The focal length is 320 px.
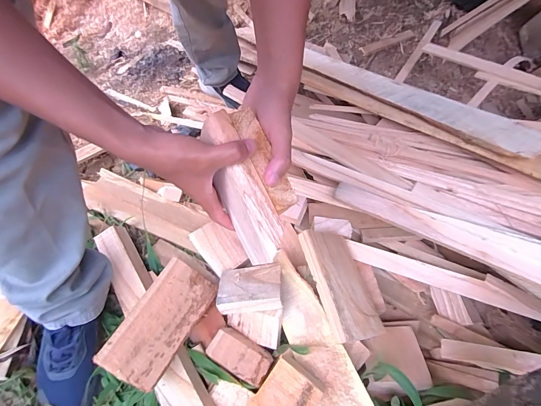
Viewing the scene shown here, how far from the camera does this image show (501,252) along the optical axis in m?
0.535

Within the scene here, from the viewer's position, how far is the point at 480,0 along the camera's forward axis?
1.233 metres

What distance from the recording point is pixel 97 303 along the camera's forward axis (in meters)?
0.534

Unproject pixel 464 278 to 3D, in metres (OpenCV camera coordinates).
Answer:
(0.353, 0.140, 0.611)

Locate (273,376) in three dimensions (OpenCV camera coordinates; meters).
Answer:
(0.003, 0.275, 0.503)

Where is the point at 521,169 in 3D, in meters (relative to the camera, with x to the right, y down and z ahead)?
(0.464, -0.063, 0.628)

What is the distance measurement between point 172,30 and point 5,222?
1.146m

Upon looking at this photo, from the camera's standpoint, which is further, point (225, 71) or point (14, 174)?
point (225, 71)

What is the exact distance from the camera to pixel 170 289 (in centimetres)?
58.1

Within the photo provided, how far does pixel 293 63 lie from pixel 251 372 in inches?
19.06

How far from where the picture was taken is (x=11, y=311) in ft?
1.794

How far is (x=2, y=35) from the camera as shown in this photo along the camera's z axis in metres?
0.232

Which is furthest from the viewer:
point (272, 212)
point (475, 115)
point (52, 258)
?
point (475, 115)

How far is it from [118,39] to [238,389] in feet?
4.673

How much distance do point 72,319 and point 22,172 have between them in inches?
10.94

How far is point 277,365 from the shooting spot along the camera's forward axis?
1.665 feet

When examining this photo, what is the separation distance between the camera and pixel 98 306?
1.759ft

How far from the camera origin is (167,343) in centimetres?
51.0

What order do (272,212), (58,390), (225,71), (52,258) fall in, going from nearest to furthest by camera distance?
(272,212) → (52,258) → (58,390) → (225,71)

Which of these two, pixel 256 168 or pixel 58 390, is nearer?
pixel 256 168

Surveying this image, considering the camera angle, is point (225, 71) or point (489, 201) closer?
point (489, 201)

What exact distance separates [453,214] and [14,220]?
0.679 metres

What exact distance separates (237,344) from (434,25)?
1.295 meters
